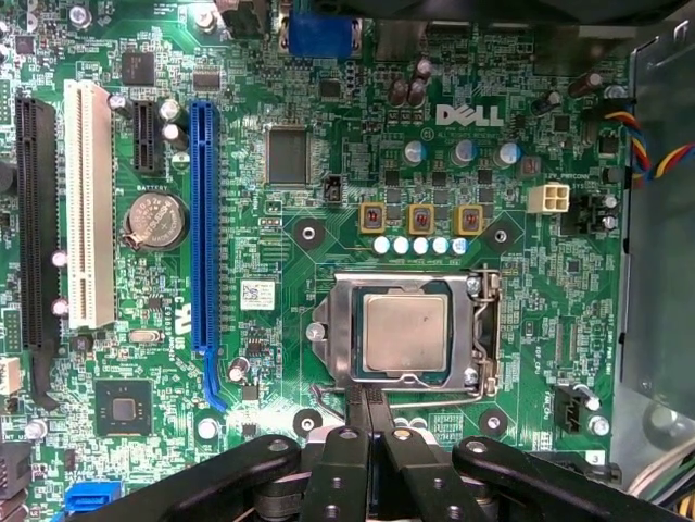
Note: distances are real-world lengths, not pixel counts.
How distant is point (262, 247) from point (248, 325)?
31 millimetres

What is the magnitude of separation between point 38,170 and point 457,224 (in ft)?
0.501

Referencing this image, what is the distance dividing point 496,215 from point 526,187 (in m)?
0.016

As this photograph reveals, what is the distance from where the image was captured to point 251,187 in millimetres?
164

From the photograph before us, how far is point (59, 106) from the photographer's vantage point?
15.9 centimetres

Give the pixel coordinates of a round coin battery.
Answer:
(153,221)

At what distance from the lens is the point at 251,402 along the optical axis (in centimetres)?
16.9

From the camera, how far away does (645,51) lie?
17.0 cm

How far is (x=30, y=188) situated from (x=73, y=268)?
33mm

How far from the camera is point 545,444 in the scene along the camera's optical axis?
0.174 meters

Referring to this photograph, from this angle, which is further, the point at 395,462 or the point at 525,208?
the point at 525,208

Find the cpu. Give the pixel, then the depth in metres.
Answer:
(405, 332), 0.163 metres

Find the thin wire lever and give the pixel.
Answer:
[437, 404]

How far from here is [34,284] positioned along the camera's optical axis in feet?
0.501

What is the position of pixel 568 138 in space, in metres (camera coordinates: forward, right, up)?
(0.166, 0.086, 0.050)

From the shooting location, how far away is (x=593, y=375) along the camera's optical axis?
173mm

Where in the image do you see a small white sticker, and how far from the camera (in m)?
[257, 294], 0.166 m

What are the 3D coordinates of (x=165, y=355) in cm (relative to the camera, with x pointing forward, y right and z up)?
(16.6, -7.1, -3.4)

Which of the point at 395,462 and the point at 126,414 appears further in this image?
the point at 126,414

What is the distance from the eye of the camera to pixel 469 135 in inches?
6.53
